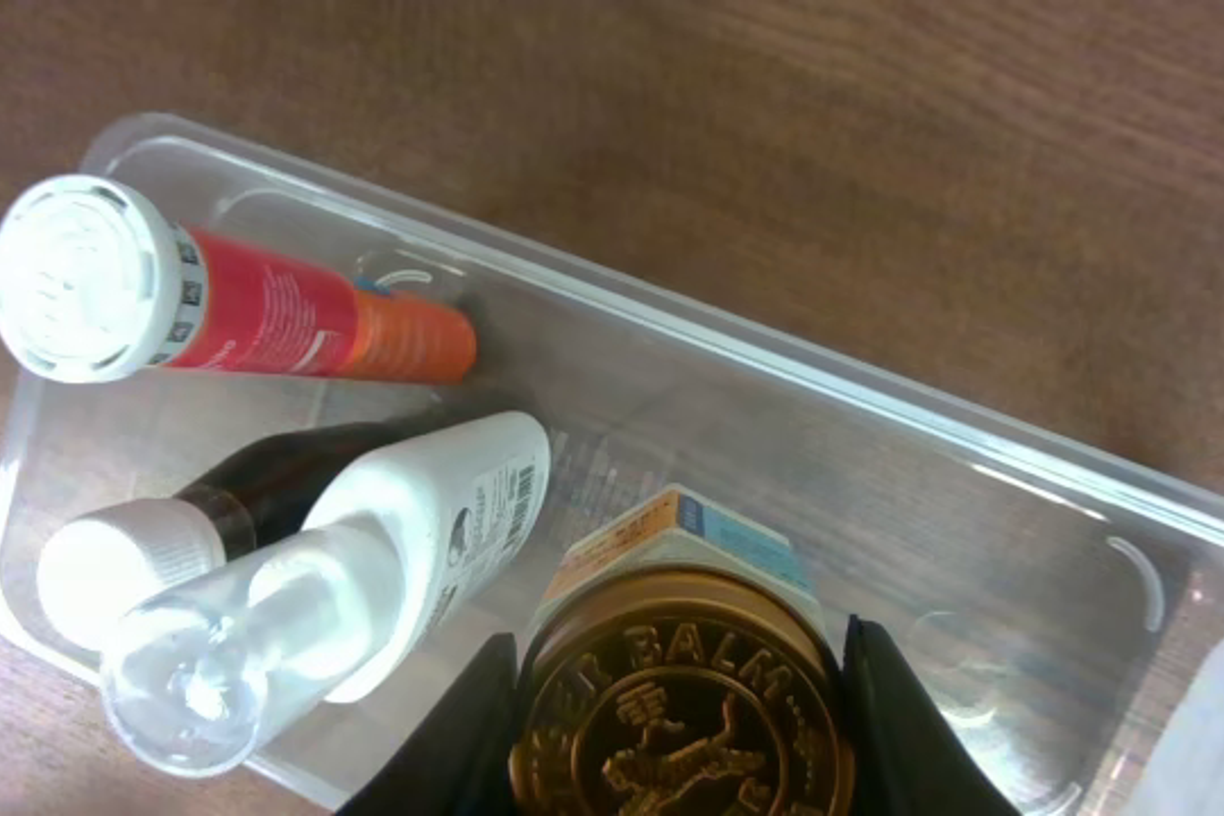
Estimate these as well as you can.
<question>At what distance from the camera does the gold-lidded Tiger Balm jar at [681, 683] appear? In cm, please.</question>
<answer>7.4 cm</answer>
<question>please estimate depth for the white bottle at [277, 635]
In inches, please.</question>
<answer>5.3 in</answer>
